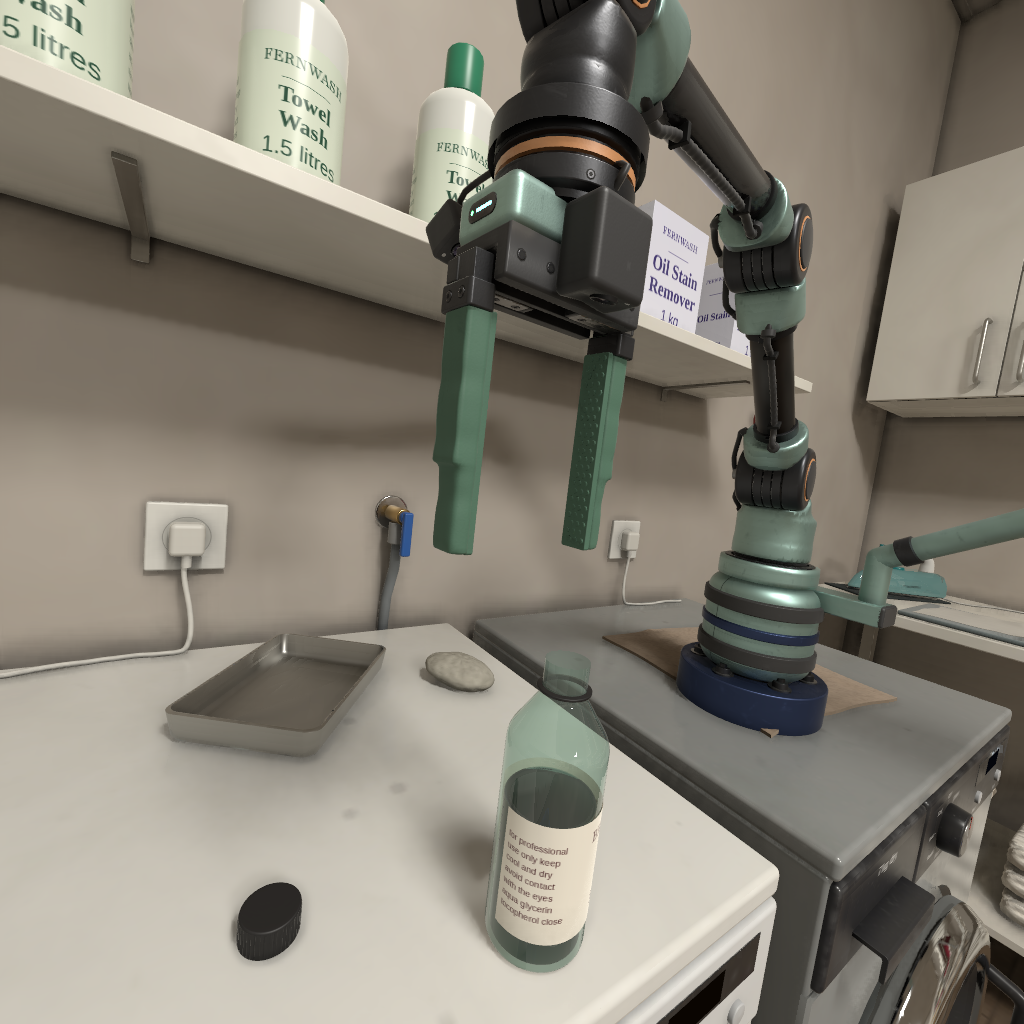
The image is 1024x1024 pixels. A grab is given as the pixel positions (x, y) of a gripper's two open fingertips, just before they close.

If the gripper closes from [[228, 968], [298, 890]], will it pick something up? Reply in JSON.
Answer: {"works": true}

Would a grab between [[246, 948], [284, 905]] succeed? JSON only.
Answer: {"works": false, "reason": "too_narrow"}

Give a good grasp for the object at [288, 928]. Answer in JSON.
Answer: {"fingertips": [[211, 942], [320, 914]]}

